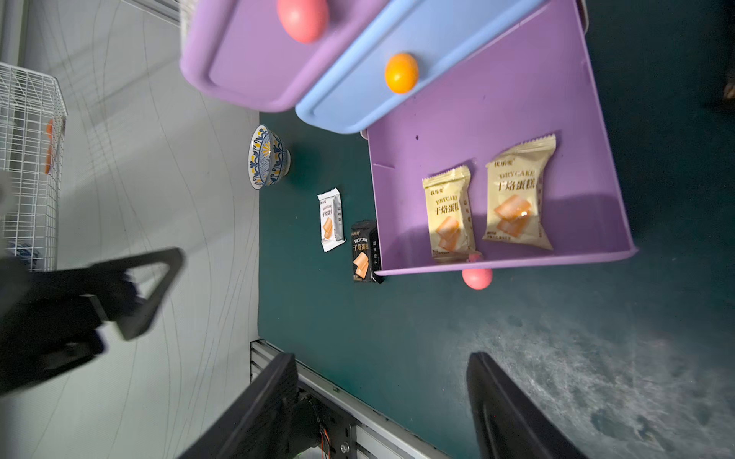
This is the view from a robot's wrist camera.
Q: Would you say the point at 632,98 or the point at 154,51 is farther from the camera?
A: point at 154,51
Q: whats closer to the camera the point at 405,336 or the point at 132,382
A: point at 405,336
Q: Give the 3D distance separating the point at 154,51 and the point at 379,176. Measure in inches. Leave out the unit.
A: 25.2
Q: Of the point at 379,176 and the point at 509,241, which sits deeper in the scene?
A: point at 379,176
